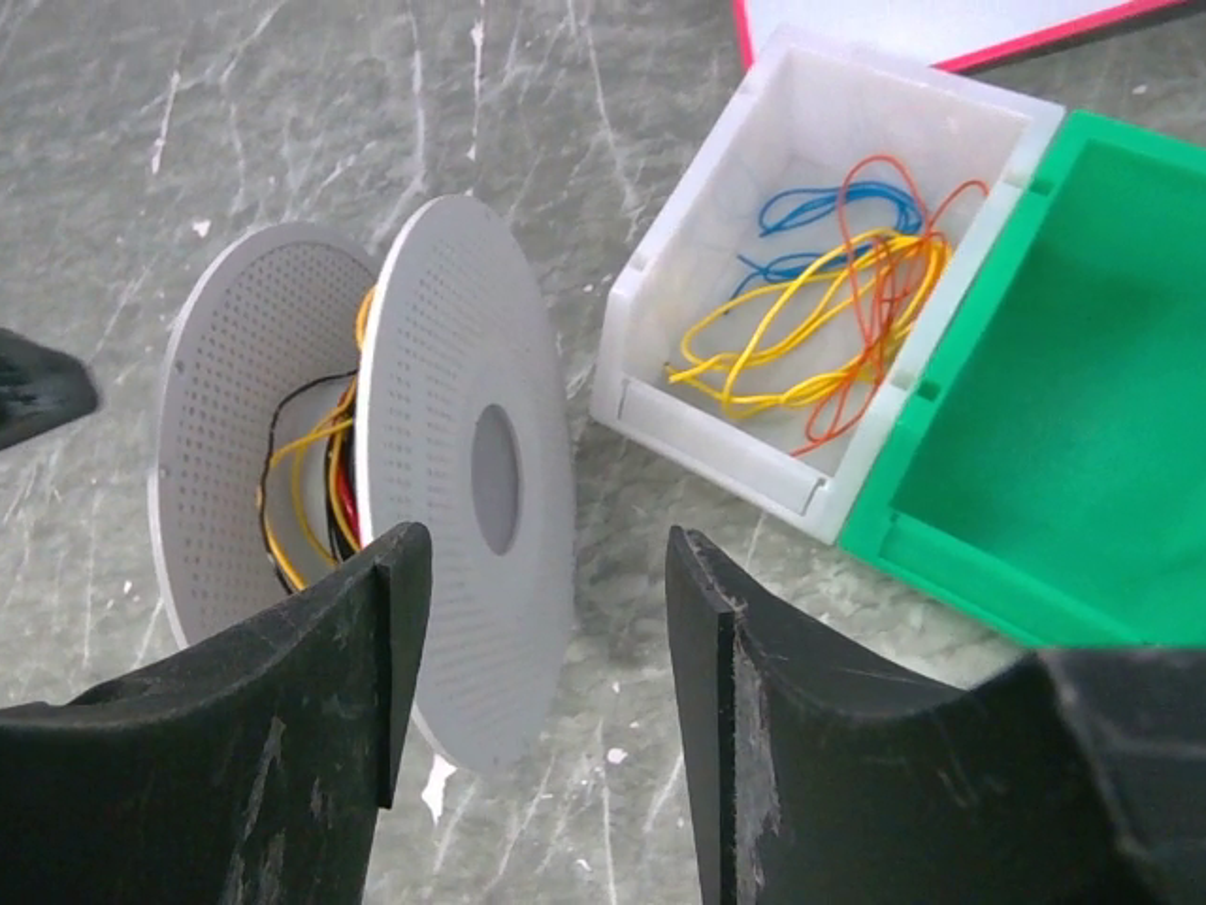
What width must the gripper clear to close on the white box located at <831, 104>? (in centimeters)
about 11.8 centimeters
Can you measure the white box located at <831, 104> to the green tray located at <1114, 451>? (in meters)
about 0.190 meters
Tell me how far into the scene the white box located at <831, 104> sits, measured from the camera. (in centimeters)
about 35.8 centimeters
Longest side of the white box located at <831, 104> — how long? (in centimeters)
about 18.6 centimeters
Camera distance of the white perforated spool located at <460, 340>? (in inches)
about 10.2 inches
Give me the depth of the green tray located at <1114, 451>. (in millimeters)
about 337 millimeters
